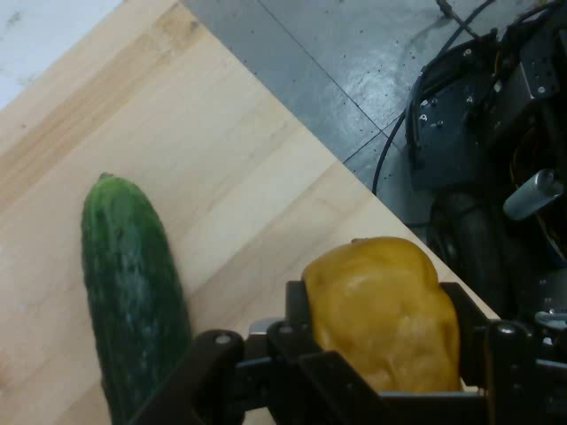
Input: How far is the cucumber at (132, 282) from the cutting board at (239, 168)? [cm]
Output: Roughly 7.7 centimetres.
Input: What's the camera's distance to the spot at (420, 30)? [cm]
Output: The depth is 103.7 centimetres.
Input: Of the cutting board at (239, 168) and the cucumber at (132, 282), which is a longer way from the camera?
Output: Farther: the cutting board
Input: How far does the spot at (25, 262) lie from the point of view of this shot? [cm]
Output: Looks like 26.6 centimetres.
Input: What's the depth of the spot at (95, 91) in this frame? [cm]
Output: That's 27.8 centimetres.
Input: Looking at this photo, what's the depth of the spot at (498, 219)? [cm]
Output: Its depth is about 74.8 centimetres.
